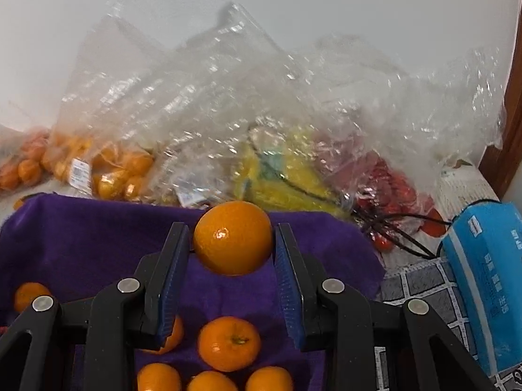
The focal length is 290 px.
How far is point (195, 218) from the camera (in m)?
0.268
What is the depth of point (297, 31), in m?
0.312
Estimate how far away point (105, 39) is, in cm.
25.8
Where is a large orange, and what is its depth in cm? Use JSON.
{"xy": [234, 233], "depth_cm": 10.7}
